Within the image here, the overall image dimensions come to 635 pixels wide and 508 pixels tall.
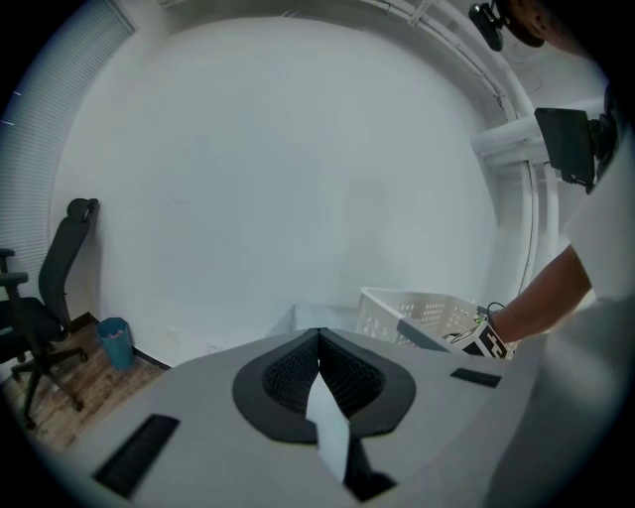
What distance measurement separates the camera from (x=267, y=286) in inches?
20.43

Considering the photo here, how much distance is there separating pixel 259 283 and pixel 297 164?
1.471ft

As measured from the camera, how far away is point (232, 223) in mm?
478

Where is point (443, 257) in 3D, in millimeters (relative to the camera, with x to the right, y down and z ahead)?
(625, 13, 618)

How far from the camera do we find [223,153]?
0.440 m

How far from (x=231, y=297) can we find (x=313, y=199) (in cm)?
46.5

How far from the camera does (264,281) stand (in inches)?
20.32

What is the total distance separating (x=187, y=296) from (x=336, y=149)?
0.822 m

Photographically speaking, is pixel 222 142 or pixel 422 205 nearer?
pixel 222 142

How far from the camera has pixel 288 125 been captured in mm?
459

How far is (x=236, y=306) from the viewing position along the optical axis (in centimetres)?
51.4

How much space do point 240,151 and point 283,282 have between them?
51.0cm

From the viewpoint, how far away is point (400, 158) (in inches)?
20.92

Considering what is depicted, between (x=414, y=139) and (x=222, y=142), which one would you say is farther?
(x=414, y=139)

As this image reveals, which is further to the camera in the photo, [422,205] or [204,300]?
[422,205]

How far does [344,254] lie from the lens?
545mm

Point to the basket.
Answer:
(422, 313)

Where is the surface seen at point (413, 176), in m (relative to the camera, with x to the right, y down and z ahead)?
(0.420, -0.346, 0.548)
